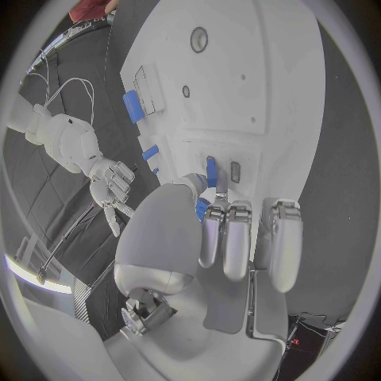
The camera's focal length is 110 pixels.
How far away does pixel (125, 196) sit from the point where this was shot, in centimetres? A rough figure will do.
It's 21 cm away.
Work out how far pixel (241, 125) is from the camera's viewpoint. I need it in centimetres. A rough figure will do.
Roughly 9 cm from the viewpoint.
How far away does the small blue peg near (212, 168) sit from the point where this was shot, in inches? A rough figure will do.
Approximately 5 in.
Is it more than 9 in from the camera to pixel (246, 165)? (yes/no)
No
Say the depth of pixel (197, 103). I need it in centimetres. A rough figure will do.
11 cm, roughly.
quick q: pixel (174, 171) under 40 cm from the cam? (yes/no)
Yes
